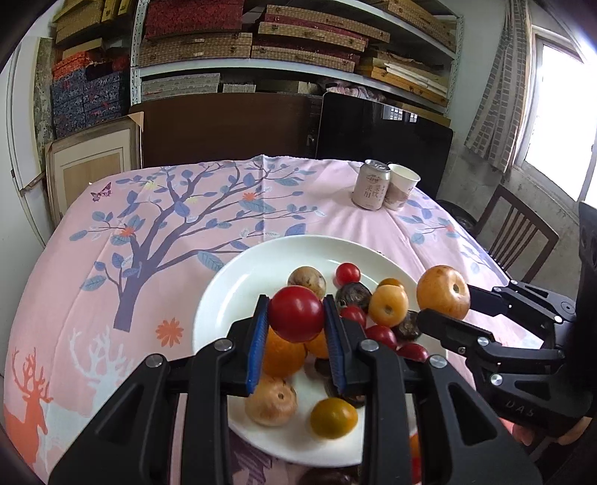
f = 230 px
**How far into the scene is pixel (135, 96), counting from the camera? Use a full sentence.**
In camera coordinates, pixel (135, 96) has a depth of 72.2 cm.

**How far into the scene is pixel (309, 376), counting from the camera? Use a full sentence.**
In camera coordinates, pixel (309, 376) has a depth of 18.8 cm.

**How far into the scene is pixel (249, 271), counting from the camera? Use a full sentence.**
In camera coordinates, pixel (249, 271) has a depth of 25.3 cm.

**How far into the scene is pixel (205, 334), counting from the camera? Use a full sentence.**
In camera coordinates, pixel (205, 334) has a depth of 18.1 cm.

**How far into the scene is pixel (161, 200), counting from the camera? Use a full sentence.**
In camera coordinates, pixel (161, 200) has a depth of 37.4 cm.

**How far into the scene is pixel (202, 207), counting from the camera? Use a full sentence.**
In camera coordinates, pixel (202, 207) has a depth of 38.0 cm.

